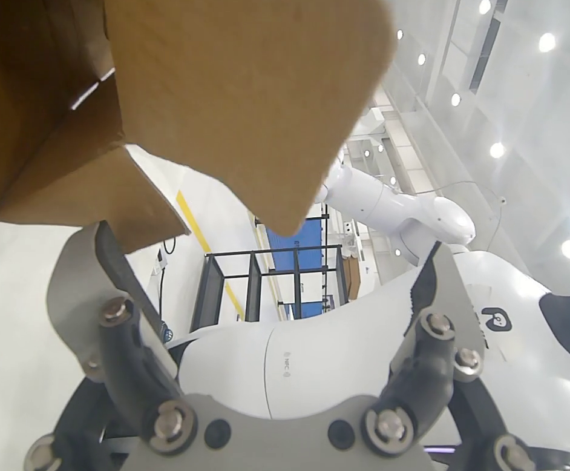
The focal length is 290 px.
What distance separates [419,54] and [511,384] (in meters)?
6.590

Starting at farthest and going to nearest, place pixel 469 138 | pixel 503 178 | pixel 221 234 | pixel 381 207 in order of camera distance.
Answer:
pixel 469 138, pixel 503 178, pixel 221 234, pixel 381 207

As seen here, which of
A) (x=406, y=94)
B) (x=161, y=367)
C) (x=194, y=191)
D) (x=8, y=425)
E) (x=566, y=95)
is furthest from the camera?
(x=406, y=94)

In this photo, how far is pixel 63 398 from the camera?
0.872ft

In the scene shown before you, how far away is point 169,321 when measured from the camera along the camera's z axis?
1.723 metres

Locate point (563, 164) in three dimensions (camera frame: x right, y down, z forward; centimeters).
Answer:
(343.2, -86.5, 337.2)

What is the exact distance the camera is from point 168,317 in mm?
1729

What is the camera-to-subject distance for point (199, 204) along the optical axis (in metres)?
2.373

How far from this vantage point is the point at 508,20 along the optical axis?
3.625 m

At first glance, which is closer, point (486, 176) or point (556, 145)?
point (556, 145)

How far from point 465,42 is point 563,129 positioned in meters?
2.122

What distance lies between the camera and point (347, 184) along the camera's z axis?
0.565 m

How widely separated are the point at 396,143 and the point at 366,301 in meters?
6.105

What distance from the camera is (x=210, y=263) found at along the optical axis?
90.61 inches

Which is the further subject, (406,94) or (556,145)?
(406,94)

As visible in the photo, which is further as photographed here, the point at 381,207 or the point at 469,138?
the point at 469,138

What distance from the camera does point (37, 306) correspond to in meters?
0.246

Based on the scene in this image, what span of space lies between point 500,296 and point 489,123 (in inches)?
201.04

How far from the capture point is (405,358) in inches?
3.10

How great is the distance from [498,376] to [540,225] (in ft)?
15.505

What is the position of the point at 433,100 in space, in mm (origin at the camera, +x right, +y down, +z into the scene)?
(2729, -2482, 5188)

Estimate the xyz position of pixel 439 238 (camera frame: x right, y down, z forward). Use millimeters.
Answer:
(289, 6, 537)

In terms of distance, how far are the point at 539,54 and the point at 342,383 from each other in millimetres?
4974
